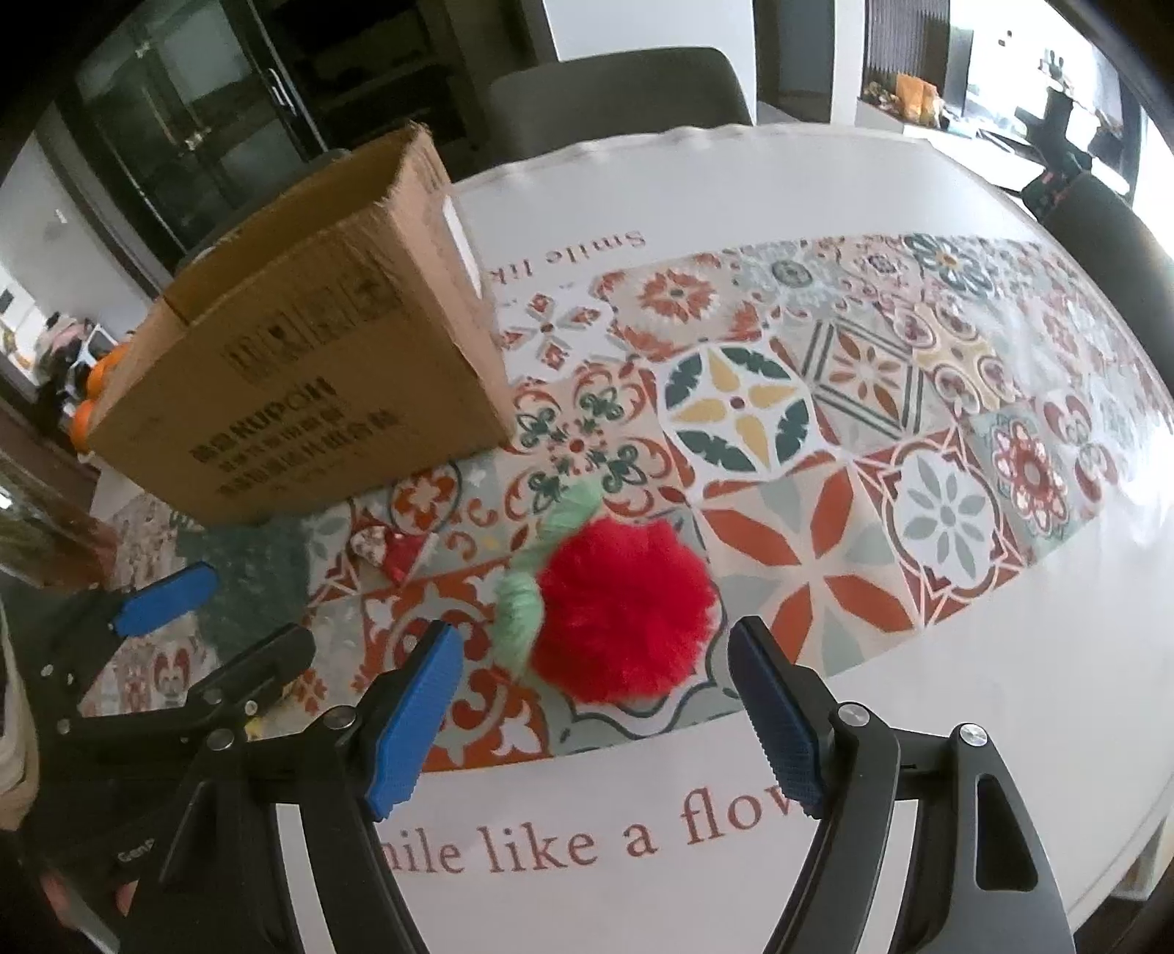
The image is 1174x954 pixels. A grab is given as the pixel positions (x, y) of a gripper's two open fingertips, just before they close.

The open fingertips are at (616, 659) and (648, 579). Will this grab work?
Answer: No

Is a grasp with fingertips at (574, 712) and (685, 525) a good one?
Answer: Yes

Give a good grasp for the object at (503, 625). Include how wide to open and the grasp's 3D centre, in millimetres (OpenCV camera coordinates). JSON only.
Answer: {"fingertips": [[502, 679], [699, 542]], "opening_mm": 90, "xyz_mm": [3, 39, 162]}

